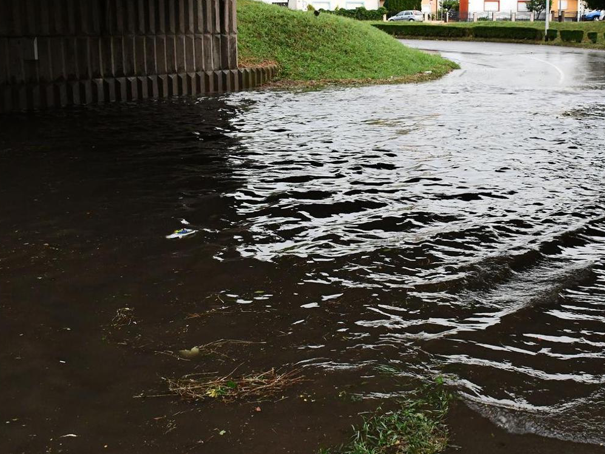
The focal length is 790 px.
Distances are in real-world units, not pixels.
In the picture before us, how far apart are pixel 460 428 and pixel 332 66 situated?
2708 cm

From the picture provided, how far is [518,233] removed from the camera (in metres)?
9.23

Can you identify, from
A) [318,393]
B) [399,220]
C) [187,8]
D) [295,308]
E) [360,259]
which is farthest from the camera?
[187,8]

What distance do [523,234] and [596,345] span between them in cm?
320

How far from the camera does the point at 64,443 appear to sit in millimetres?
4882

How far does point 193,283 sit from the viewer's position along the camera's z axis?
772cm

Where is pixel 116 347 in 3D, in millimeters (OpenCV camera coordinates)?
(-1424, 920, 6253)

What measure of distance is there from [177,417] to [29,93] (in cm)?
1830

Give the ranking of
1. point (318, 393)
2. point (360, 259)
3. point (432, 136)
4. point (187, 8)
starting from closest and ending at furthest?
point (318, 393) < point (360, 259) < point (432, 136) < point (187, 8)

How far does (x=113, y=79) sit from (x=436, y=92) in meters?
10.4

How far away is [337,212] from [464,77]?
23.0 m

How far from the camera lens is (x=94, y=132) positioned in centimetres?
1780

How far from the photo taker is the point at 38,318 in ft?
22.5

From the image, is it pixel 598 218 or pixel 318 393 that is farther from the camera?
pixel 598 218

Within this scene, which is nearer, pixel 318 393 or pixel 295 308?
pixel 318 393

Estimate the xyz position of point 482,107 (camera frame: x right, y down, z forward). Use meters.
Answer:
(5.07, -3.35, 21.91)

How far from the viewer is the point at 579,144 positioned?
15.6 m

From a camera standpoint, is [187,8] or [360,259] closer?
[360,259]

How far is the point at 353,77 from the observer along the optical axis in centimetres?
3002

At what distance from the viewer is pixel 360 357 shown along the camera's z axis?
601cm

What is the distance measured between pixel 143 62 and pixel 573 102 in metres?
13.2

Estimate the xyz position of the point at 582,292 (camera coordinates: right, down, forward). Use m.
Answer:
(2.62, 0.61, 7.29)

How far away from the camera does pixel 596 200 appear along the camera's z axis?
10.8m
